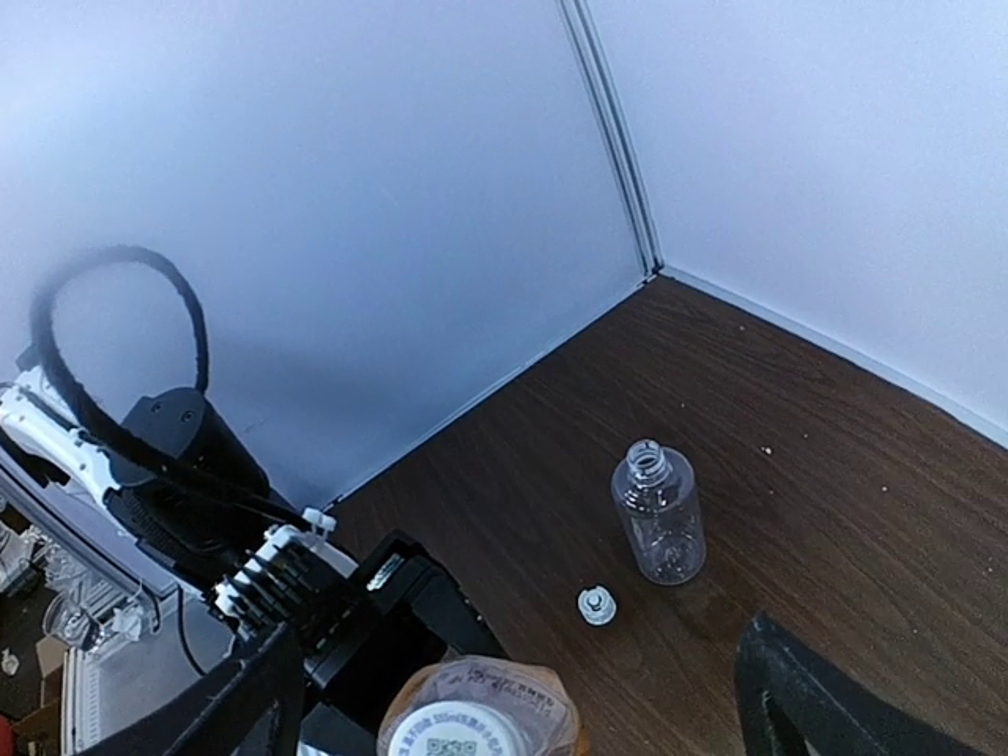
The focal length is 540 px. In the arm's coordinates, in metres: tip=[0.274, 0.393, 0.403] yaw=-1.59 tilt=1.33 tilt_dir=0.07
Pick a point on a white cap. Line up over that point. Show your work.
White cap: pixel (466, 728)
Where the gripper would land: below the picture
Gap right in the picture ≈ -0.025 m
Gap up in the picture ≈ -0.005 m, after correcting for the viewing angle (in raw pixels, the point is above the landing spot)
Picture right, in the arm's axes = (cos(yaw), sin(yaw)) = (cos(-1.59), sin(-1.59)) = (-0.019, -1.000)
Picture up, in the arm's axes = (-sin(yaw), cos(yaw)) = (1.000, -0.019)
Move = gap right × picture right + gap up × picture up = -0.025 × (-0.019, -1.000) + (-0.005) × (1.000, -0.019) = (-0.005, 0.025) m
Goal = tip + move = (0.274, 0.393) + (-0.005, 0.025) = (0.269, 0.418) m
Length of the move = √((-0.005)² + 0.025²) = 0.025 m
Already lined up (within 0.02 m)? 0.025 ≥ 0.02, so no
